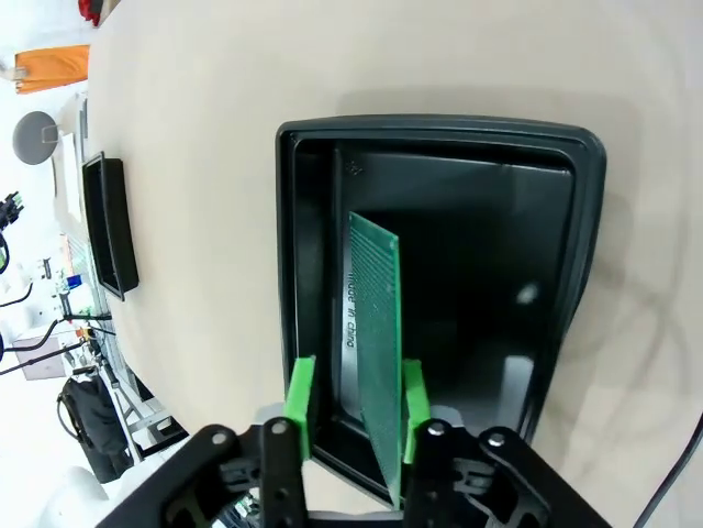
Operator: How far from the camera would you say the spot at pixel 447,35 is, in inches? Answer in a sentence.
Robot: The spot at pixel 447,35 lies at roughly 5.4 in from the camera.
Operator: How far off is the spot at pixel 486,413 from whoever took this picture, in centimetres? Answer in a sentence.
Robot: The z-distance from the camera to the spot at pixel 486,413 is 17.1 cm.
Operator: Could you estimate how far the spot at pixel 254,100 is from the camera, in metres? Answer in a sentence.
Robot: Along the camera's viewing axis, the spot at pixel 254,100 is 0.225 m out.
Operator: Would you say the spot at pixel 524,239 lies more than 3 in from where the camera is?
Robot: Yes.
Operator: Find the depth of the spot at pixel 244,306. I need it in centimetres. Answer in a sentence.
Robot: The depth of the spot at pixel 244,306 is 29.0 cm.
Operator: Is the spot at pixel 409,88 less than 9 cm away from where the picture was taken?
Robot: No.
